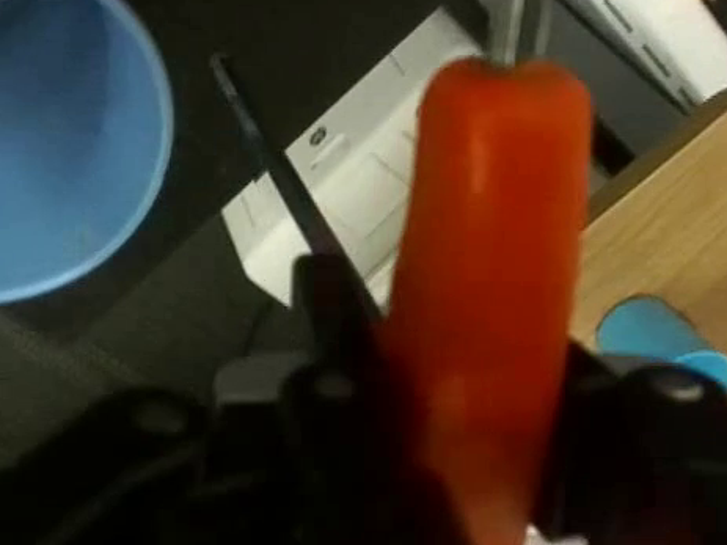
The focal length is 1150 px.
Estimate how far from the lens the orange-red handle at (x=487, y=217) is.
13.6 centimeters

Need depth of the point at (x=250, y=79) from the camera.
41.0 centimeters

Find the depth of the point at (x=266, y=101).
41.8 centimeters

How far is the point at (x=595, y=171) located from the point at (x=250, y=79)?
93.8 centimeters

